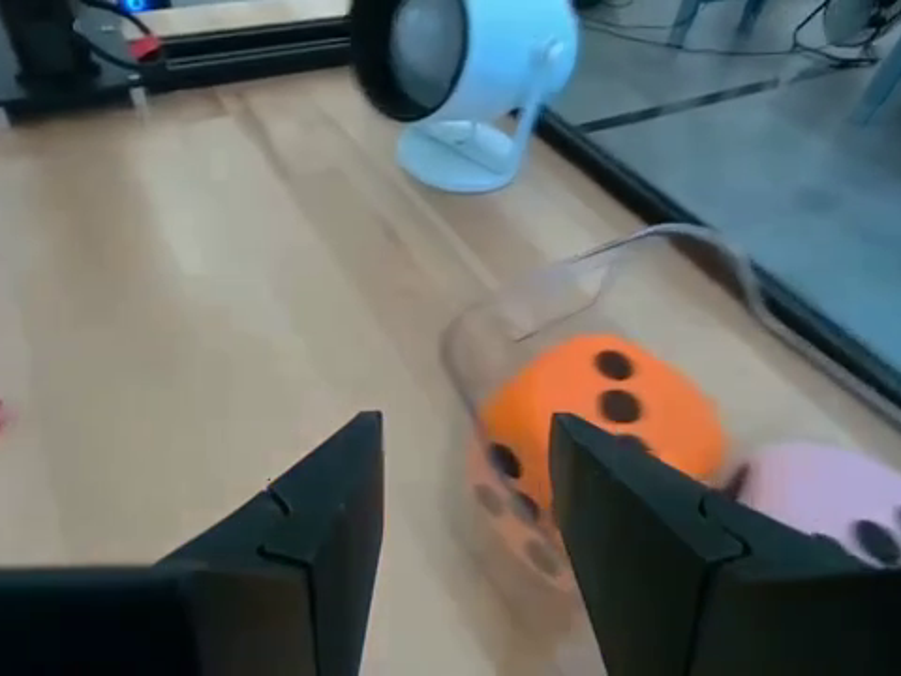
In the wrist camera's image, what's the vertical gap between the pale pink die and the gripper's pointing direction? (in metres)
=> down by 0.077
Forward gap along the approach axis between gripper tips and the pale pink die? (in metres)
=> 0.096
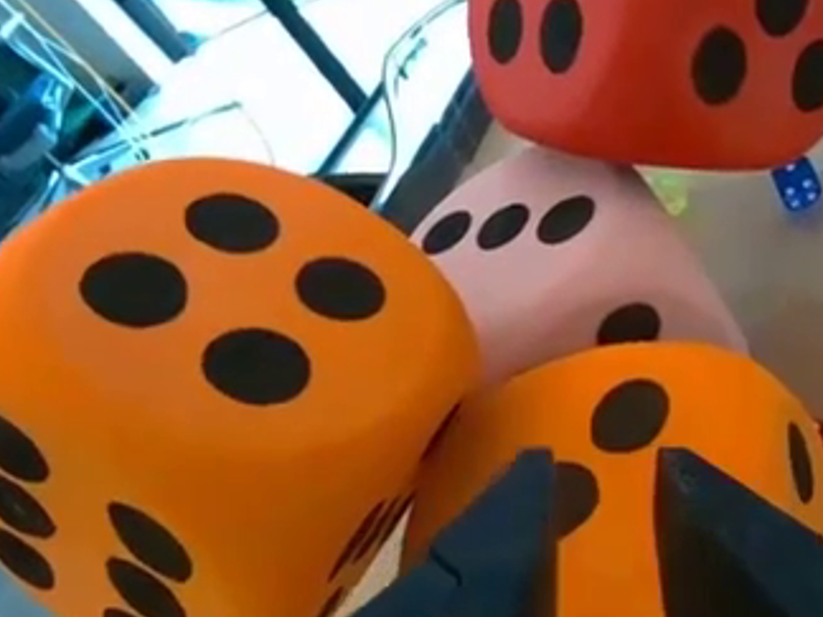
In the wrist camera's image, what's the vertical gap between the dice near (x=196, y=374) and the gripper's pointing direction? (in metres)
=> up by 0.003
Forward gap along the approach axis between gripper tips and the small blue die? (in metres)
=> 0.196
